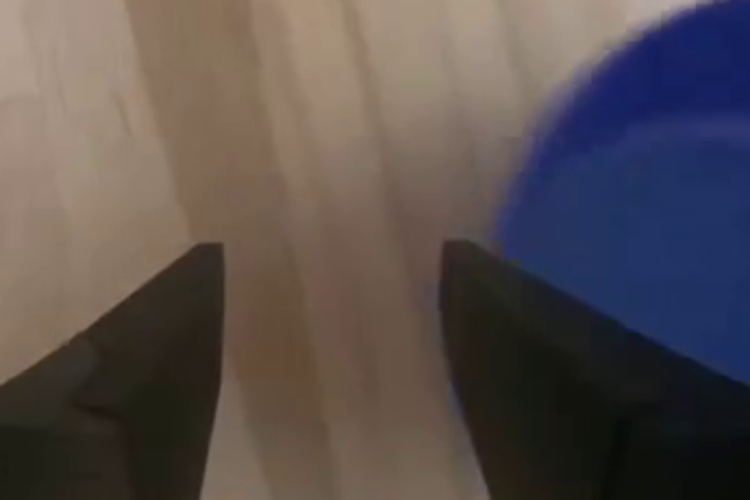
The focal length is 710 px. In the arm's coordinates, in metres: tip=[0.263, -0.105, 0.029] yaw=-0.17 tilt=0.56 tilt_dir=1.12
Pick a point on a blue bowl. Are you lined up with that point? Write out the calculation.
Blue bowl: at (740, 203)
Spot straight below the gripper: (287, 273)
Offset right in the image ≈ 0.087 m
Offset up in the image ≈ 0.014 m
Image right, in the arm's axes = (cos(yaw), sin(yaw)) = (cos(-0.17), sin(-0.17)) = (0.986, -0.169)
Image up, in the arm's axes = (-sin(yaw), cos(yaw)) = (0.169, 0.986)
Move = offset right × image right + offset up × image up = 0.087 × (0.986, -0.169) + 0.014 × (0.169, 0.986) = (0.088, -0.001) m
Goal = tip + move = (0.263, -0.105) + (0.088, -0.001) = (0.351, -0.106) m
Distance to move = √(0.088² + (-0.001)²) = 0.088 m
Lined up (within 0.02 m)? 0.088 ≥ 0.02, so no
